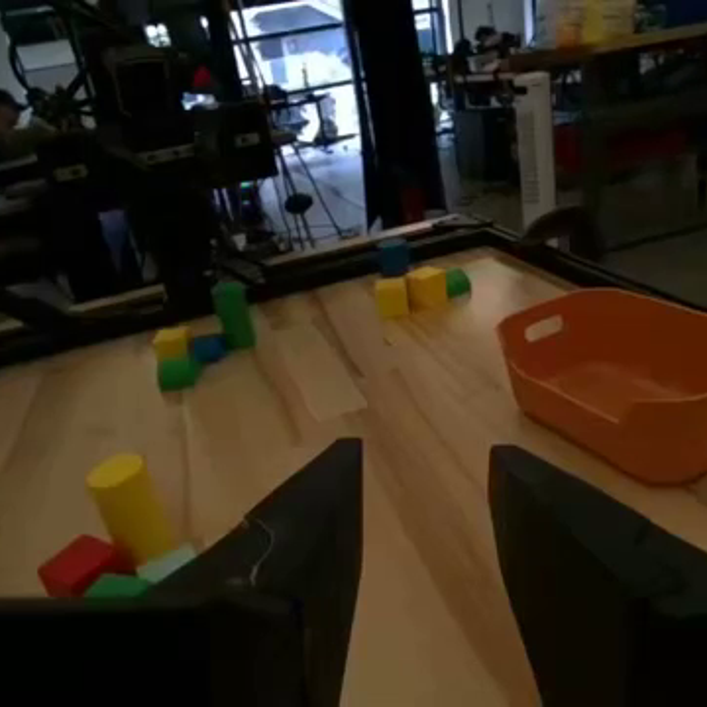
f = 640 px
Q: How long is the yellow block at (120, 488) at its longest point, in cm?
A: 5.8
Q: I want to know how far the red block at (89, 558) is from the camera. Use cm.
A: 31.9
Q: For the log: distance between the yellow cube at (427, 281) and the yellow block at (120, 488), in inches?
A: 15.4
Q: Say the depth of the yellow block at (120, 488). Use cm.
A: 32.4
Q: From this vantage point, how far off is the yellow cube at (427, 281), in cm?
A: 63.9
